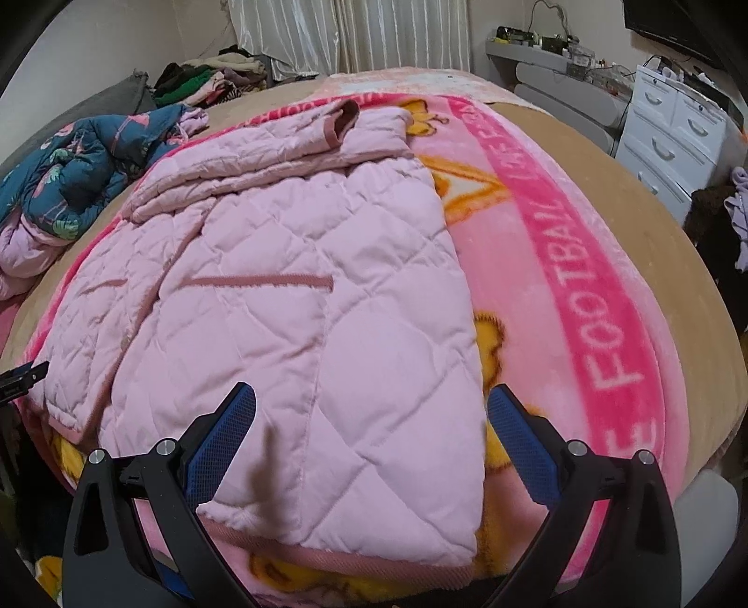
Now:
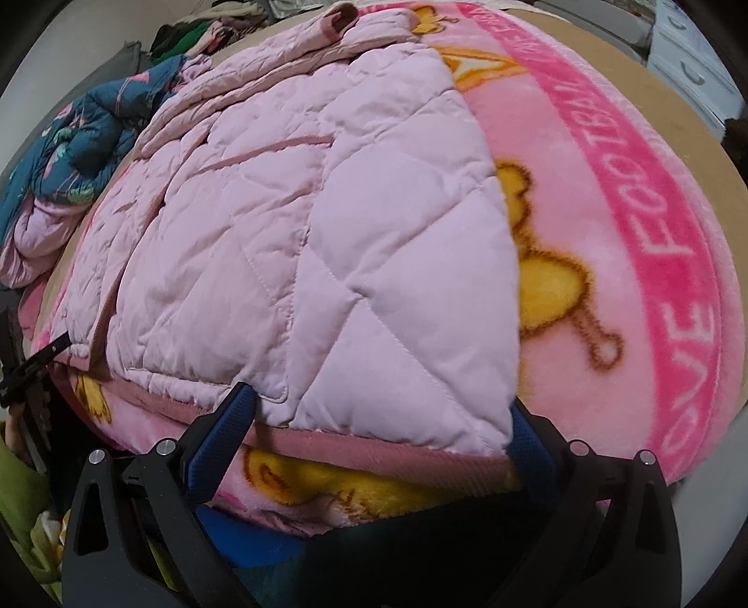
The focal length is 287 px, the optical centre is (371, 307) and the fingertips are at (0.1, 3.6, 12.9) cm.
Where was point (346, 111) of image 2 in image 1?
[346, 252]
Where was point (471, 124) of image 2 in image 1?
[458, 279]
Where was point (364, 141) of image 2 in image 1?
[362, 293]
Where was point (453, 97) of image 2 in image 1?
[443, 242]
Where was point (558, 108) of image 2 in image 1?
[536, 242]
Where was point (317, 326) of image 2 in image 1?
[332, 481]
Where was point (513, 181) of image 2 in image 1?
[488, 335]
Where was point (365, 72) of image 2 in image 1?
[362, 195]
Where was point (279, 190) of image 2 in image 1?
[287, 340]
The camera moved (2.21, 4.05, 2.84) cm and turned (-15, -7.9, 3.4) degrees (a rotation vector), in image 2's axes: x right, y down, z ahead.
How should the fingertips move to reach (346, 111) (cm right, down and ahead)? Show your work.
Match in image 1: (346, 252)
Lens distortion: too large to triangulate
Depth by eye ≈ 16.5 cm
Right of the camera ≈ -1.7 cm
Down from the camera ≈ -13.6 cm
Offset = (right, down, depth) - fingertips = (-1.7, -13.6, 16.5) - (0.1, 3.6, 12.9) = (-1.8, -17.2, 3.6) cm
If I closed now, would that point be between the fingertips? no
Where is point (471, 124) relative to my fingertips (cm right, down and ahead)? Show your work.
Match in image 1: (458, 279)
Lens distortion: too large to triangulate
Depth by eye ≈ 14.1 cm
Right of the camera ≈ 6.1 cm
Down from the camera ≈ -11.1 cm
Offset = (right, down, depth) - fingertips = (6.1, -11.1, 14.1) - (0.1, 3.6, 12.9) = (6.0, -14.7, 1.2) cm
If I closed now, would that point be between the fingertips? no
